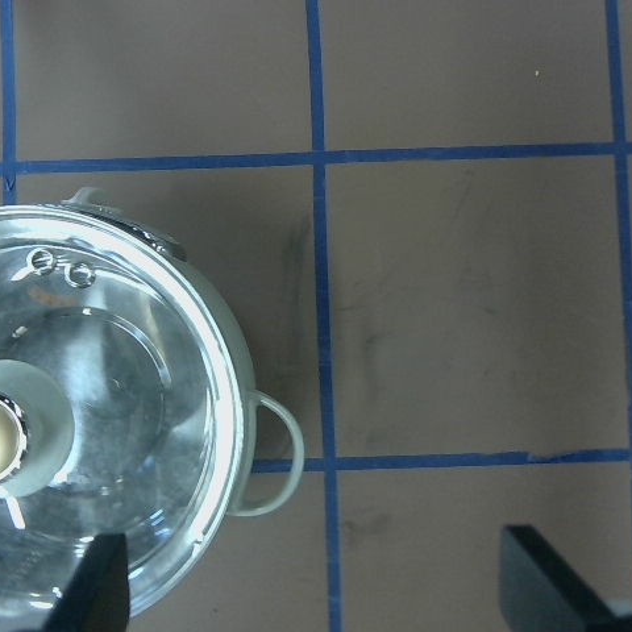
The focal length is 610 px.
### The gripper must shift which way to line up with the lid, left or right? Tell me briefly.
Left, as far as I can tell.

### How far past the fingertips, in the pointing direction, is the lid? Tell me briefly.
14.5 centimeters forward.

